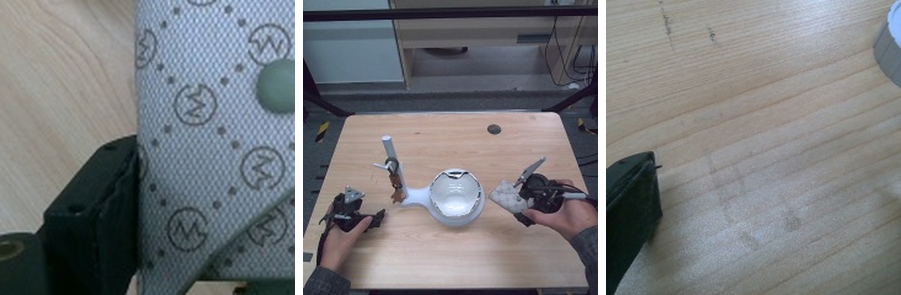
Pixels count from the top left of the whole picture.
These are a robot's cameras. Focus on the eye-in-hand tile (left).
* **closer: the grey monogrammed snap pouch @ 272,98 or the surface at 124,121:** the grey monogrammed snap pouch @ 272,98
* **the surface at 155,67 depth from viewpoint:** 8 cm
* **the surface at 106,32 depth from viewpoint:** 23 cm
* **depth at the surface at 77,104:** 23 cm
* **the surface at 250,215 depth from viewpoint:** 8 cm
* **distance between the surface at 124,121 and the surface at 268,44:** 15 cm
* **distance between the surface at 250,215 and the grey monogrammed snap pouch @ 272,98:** 2 cm
